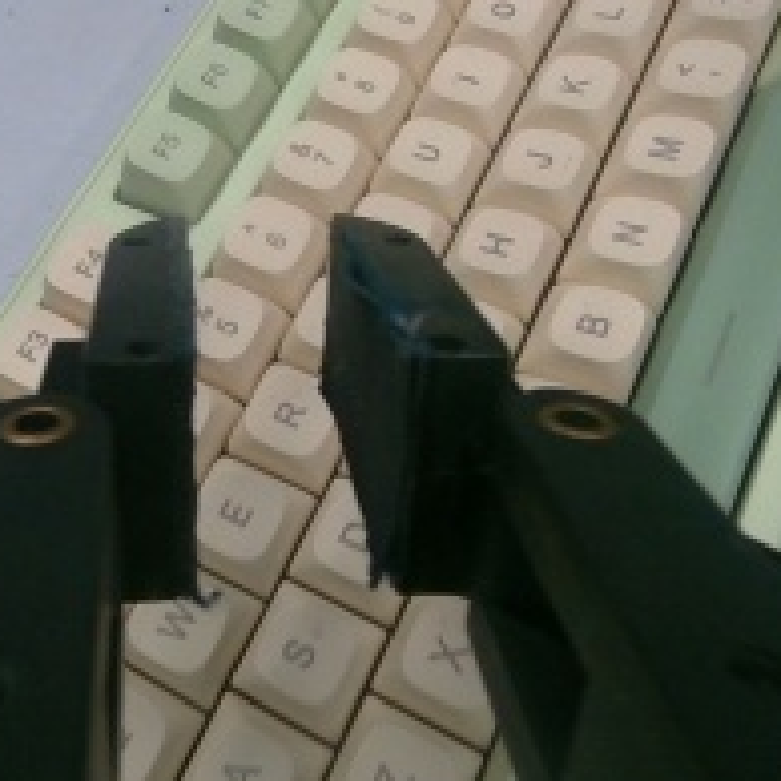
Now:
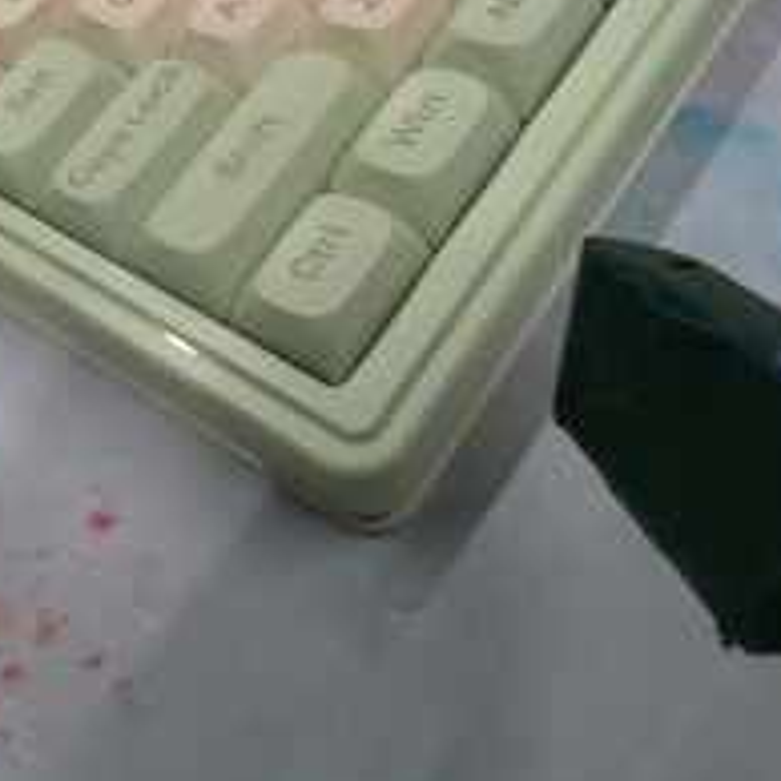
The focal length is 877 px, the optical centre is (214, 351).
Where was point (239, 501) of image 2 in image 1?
out of view
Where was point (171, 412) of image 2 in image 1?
out of view
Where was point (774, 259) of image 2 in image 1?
out of view
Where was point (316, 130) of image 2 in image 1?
out of view
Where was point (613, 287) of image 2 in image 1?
on the gripper
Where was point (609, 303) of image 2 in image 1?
on the gripper
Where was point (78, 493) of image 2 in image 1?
out of view
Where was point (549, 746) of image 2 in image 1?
out of view
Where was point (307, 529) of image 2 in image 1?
out of view
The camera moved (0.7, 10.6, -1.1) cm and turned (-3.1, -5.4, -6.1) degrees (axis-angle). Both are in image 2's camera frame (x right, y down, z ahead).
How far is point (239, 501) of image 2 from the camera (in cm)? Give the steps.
In image 1: out of view, so can't triangulate
Estimated depth ≈ 13.0 cm
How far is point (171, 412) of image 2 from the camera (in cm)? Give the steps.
In image 1: out of view, so can't triangulate
Estimated depth ≈ 13.9 cm
